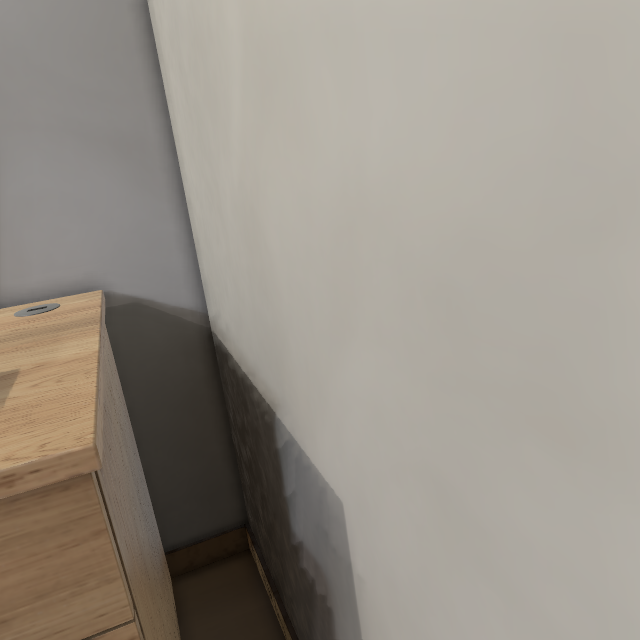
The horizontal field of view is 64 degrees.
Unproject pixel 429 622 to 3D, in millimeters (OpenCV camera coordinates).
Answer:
(80, 221, 373)

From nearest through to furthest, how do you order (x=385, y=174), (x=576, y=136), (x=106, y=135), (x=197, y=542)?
(x=576, y=136) → (x=385, y=174) → (x=106, y=135) → (x=197, y=542)

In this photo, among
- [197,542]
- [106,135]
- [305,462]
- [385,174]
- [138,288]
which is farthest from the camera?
[197,542]

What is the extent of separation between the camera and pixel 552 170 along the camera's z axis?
0.182 metres

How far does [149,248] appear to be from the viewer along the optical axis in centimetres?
106.6

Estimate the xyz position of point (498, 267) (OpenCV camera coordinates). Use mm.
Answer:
(77, -23, 220)

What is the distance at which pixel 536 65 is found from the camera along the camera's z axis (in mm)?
178

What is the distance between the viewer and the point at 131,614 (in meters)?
0.476

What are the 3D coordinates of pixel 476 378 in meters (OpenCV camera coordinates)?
(0.077, 0.029, 0.252)

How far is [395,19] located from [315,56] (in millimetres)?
105

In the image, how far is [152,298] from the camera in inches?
42.98

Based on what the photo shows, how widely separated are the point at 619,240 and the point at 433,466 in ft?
0.629

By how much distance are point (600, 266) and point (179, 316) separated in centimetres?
103.2

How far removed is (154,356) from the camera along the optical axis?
1122mm

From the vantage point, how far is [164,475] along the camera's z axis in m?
1.194

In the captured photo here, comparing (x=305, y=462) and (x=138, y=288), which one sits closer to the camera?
(x=305, y=462)

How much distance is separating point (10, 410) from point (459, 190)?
1.537 ft

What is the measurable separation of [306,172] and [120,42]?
2.567ft

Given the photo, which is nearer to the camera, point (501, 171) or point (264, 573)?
point (501, 171)

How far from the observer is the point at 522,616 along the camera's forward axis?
0.261m

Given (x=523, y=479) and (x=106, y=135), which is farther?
(x=106, y=135)

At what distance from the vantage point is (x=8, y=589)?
1.404ft

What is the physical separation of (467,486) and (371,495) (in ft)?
0.524
